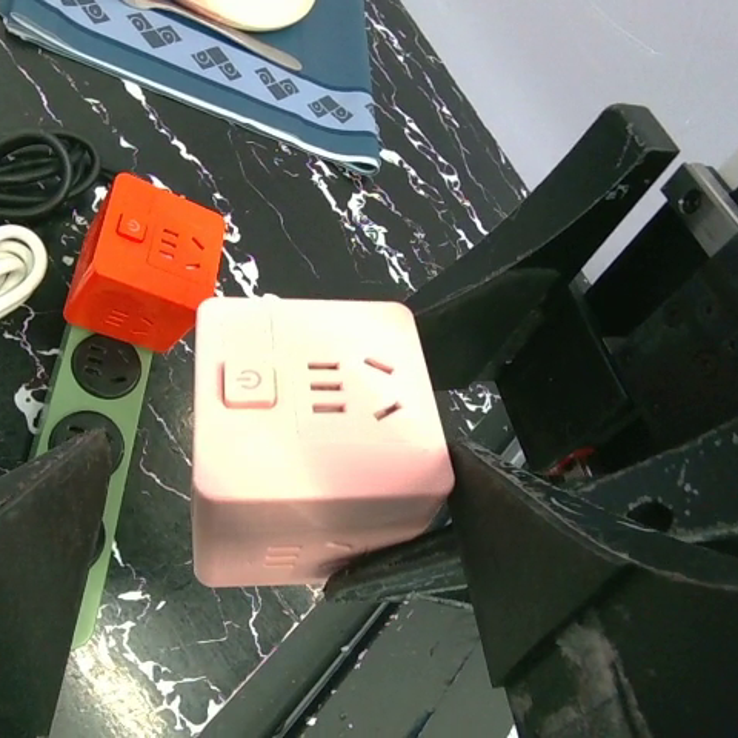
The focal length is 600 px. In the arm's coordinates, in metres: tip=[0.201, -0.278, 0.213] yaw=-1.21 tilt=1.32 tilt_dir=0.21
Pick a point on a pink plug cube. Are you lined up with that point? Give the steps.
Pink plug cube: at (323, 468)
Going straight down, the gripper lands at: (278, 452)
Offset right in the image ≈ 0.000 m
Offset up in the image ≈ -0.008 m
Image right, in the arm's axes = (cos(yaw), sin(yaw)) = (cos(-1.21), sin(-1.21)) = (0.353, -0.936)
Image up, in the arm's axes = (-sin(yaw), cos(yaw)) = (0.936, 0.353)
Move = offset right · image right + offset up · image up = 0.000 · (0.353, -0.936) + (-0.008) · (0.936, 0.353) = (-0.007, -0.003) m
Target = tip + move = (0.201, -0.278) + (-0.007, -0.003) = (0.194, -0.281) m
Distance to move = √((-0.007)² + (-0.003)²) = 0.008 m
Lined up (within 0.02 m)? 0.008 < 0.02, so yes
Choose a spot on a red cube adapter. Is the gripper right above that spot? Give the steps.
Red cube adapter: at (152, 246)
Going straight down, the gripper lands at: (278, 452)
Offset right in the image ≈ -0.007 m
Offset up in the image ≈ 0.128 m
Image right, in the arm's axes = (cos(yaw), sin(yaw)) = (cos(-1.21), sin(-1.21)) = (0.353, -0.936)
Image up, in the arm's axes = (-sin(yaw), cos(yaw)) = (0.936, 0.353)
Move = offset right · image right + offset up · image up = -0.007 · (0.353, -0.936) + 0.128 · (0.936, 0.353) = (0.117, 0.052) m
Target = tip + move = (0.201, -0.278) + (0.117, 0.052) = (0.318, -0.226) m
Distance to move = √(0.117² + 0.052²) = 0.128 m
Lined up (within 0.02 m)? 0.128 ≥ 0.02, so no
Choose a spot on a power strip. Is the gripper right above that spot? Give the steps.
Power strip: at (102, 372)
Going straight down, the gripper lands at: (278, 452)
Offset right in the image ≈ -0.010 m
Offset up in the image ≈ 0.085 m
Image right, in the arm's axes = (cos(yaw), sin(yaw)) = (cos(-1.21), sin(-1.21)) = (0.353, -0.936)
Image up, in the arm's axes = (-sin(yaw), cos(yaw)) = (0.936, 0.353)
Move = offset right · image right + offset up · image up = -0.010 · (0.353, -0.936) + 0.085 · (0.936, 0.353) = (0.076, 0.039) m
Target = tip + move = (0.201, -0.278) + (0.076, 0.039) = (0.277, -0.239) m
Distance to move = √(0.076² + 0.039²) = 0.085 m
Lined up (within 0.02 m)? 0.085 ≥ 0.02, so no
